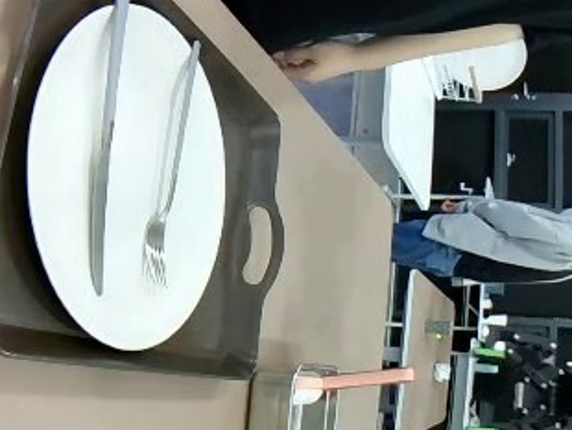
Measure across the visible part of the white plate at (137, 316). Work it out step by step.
Real span ≈ 24.0 cm
Opposite edges: (126, 23), (126, 349)
Span in the image = 349 − 23 = 326 px
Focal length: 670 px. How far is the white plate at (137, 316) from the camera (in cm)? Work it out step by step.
Distance from the camera = focal length × real span / span in the image = 670 × 24.0 / 326 = 49.3 cm
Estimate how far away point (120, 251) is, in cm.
48.1
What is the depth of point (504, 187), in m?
4.434
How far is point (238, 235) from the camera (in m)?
0.684
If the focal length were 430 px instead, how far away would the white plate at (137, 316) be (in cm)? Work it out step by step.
Distance from the camera = focal length × real span / span in the image = 430 × 24.0 / 326 = 31.7 cm
